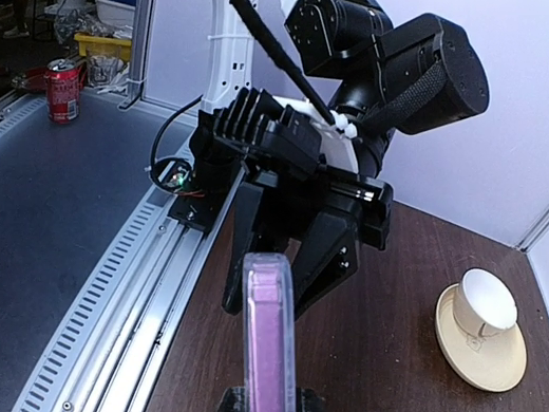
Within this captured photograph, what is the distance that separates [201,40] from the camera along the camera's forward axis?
0.64 metres

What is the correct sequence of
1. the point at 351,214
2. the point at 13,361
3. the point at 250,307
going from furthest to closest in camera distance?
the point at 13,361
the point at 351,214
the point at 250,307

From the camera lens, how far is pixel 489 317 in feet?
1.46

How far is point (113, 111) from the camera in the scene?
26.37 inches

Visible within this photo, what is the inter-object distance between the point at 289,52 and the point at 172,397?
58.7 centimetres

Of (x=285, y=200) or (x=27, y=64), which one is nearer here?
(x=285, y=200)

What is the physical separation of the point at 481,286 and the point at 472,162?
1.010ft

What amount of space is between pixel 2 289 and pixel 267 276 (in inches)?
17.02

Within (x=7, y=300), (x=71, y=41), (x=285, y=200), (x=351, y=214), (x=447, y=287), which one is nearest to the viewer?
(x=351, y=214)

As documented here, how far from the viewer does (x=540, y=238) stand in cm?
73.1

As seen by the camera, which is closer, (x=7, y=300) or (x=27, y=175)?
(x=7, y=300)

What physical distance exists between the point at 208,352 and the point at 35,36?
3499 mm

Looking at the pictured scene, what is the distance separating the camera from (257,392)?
0.07 metres

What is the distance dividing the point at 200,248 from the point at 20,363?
0.28 metres

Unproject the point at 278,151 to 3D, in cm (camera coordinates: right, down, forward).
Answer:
(0.2, -2.2, 14.7)

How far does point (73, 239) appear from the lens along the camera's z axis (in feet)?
1.41

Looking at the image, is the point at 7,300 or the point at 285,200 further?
the point at 7,300

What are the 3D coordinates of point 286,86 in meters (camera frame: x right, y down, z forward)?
(0.023, -0.225, 0.650)

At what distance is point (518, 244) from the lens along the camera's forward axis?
2.594 ft

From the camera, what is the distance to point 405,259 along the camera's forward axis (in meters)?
0.59

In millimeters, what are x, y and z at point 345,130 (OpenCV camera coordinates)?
(44, -47, 217)

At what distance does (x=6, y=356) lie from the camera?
0.29 m

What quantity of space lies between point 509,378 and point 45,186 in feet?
2.56
